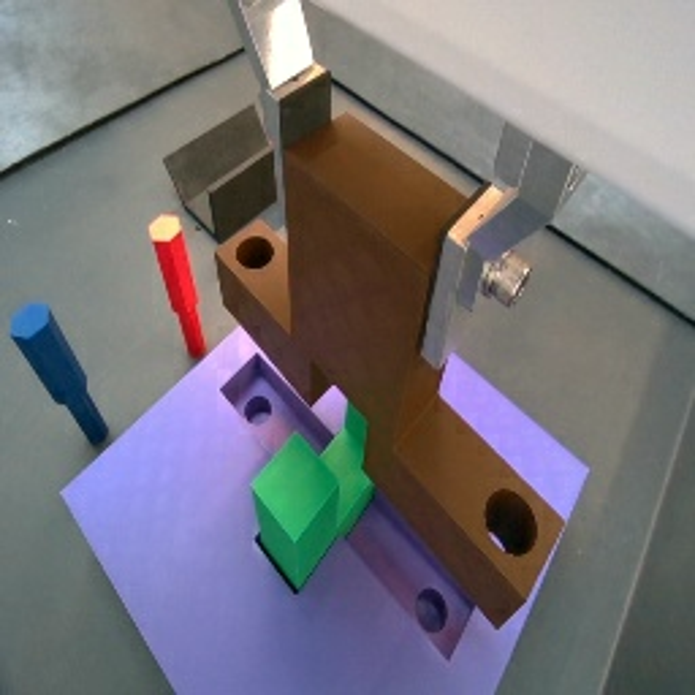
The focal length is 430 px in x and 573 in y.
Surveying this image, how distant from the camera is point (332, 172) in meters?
0.141

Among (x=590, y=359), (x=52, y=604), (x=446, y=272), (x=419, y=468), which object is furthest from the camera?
(x=590, y=359)

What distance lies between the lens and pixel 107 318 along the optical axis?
37.9 centimetres

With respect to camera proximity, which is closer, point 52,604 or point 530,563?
point 530,563

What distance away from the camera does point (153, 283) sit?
40.1 cm

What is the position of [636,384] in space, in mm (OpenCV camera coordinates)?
(261, 22, 370)

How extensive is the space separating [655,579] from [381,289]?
0.274m

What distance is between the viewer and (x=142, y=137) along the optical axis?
51.4 cm

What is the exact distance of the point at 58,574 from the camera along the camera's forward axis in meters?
0.276

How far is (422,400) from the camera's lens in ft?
0.581

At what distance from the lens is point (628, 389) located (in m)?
0.366

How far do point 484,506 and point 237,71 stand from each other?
1.925ft

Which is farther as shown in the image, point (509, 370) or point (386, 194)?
point (509, 370)

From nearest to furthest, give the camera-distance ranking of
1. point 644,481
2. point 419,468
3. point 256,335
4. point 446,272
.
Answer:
point 446,272, point 419,468, point 256,335, point 644,481

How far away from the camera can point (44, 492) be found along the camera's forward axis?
0.301 m

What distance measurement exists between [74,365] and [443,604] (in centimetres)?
25.8

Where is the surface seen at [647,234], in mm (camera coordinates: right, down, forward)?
(306, -86, 418)

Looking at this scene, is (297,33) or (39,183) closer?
(297,33)

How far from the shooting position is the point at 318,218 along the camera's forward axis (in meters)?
0.147

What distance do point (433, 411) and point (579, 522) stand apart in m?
0.195

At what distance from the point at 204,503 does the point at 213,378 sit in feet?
0.222

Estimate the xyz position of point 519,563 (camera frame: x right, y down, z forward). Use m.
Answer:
(0.067, 0.059, 0.156)

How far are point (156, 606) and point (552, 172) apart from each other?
0.231 metres
